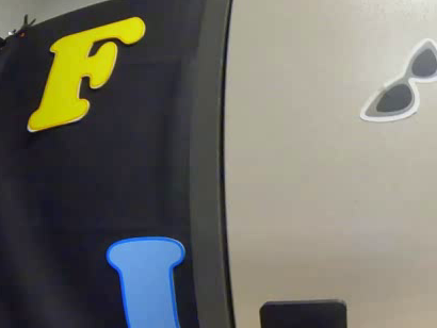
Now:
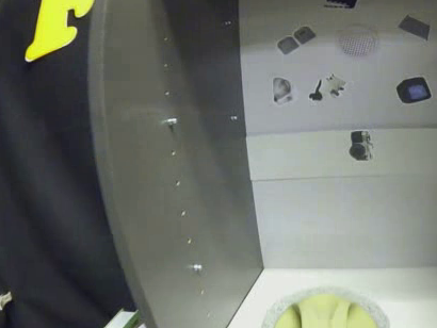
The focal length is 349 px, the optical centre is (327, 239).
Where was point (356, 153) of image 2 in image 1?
hidden
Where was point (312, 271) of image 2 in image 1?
out of view
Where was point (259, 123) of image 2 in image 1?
hidden
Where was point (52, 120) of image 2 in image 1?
[57, 202]
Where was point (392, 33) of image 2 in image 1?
hidden
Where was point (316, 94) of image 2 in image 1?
hidden
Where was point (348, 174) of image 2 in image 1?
hidden
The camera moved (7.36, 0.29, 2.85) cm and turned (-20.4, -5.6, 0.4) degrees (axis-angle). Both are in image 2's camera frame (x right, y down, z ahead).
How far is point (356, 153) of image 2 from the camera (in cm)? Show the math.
Match in image 1: hidden, so can't triangulate
Estimated depth ~ 48.7 cm
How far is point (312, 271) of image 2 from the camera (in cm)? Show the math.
Match in image 1: out of view, so can't triangulate
Estimated depth ~ 54.7 cm
